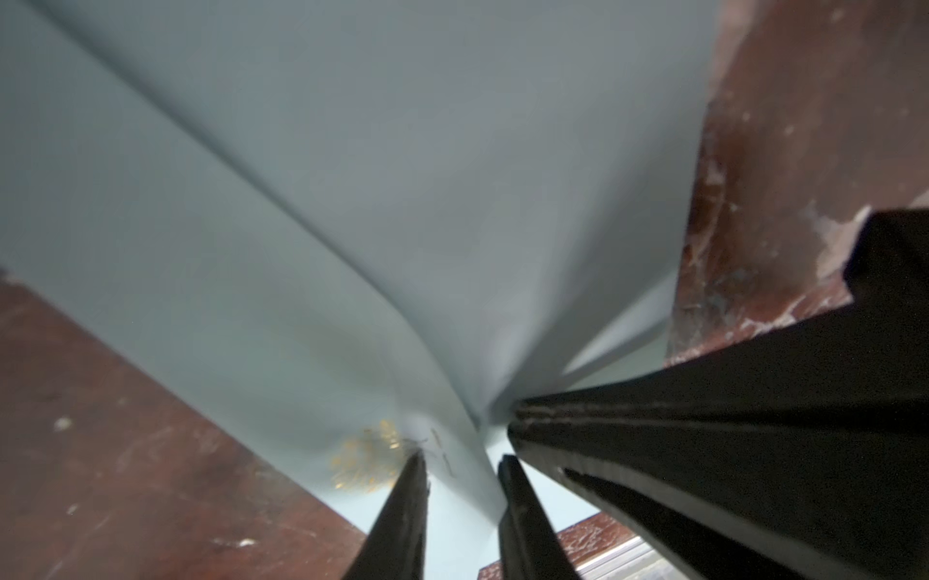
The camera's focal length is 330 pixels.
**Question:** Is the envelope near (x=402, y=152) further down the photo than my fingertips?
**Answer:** no

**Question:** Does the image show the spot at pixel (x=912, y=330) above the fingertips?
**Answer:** yes

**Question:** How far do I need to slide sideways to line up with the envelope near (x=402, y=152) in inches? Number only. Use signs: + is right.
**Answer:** -0.4

